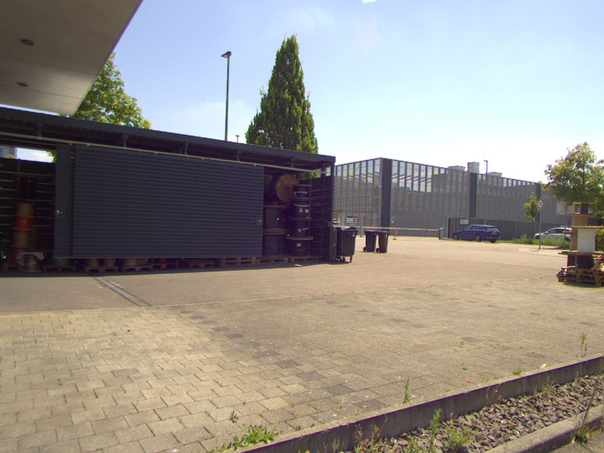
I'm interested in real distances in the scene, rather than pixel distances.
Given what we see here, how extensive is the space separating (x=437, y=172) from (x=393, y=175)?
322 inches

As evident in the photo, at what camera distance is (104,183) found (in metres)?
11.5

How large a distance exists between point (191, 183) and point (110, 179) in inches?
84.6

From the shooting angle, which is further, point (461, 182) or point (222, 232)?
point (461, 182)

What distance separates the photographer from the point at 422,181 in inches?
2311

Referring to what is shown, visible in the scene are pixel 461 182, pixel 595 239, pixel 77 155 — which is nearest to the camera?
pixel 77 155

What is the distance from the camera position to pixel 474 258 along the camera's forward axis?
1693 centimetres

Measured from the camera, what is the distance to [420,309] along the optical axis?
22.7 feet

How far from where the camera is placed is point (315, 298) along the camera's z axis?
777cm

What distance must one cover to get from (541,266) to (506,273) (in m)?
3.25

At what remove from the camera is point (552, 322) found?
641cm

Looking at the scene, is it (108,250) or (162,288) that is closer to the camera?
(162,288)

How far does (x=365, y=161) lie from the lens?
56.2m

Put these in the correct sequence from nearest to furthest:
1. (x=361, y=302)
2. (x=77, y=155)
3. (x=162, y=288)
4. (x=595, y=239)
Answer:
1. (x=361, y=302)
2. (x=162, y=288)
3. (x=77, y=155)
4. (x=595, y=239)

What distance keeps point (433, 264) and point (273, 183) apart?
6107 mm

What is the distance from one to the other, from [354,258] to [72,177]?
30.2 feet

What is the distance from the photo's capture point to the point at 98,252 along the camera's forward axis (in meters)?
11.5

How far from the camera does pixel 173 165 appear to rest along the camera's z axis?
12.5 metres

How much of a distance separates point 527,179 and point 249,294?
7414cm

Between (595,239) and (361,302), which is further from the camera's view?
(595,239)

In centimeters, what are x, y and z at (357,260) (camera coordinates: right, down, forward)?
(187, 112, 1522)

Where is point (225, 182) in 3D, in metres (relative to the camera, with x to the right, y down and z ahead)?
(-2.27, -1.25, 13.40)

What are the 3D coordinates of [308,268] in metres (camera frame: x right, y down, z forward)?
(0.18, 1.14, 12.67)
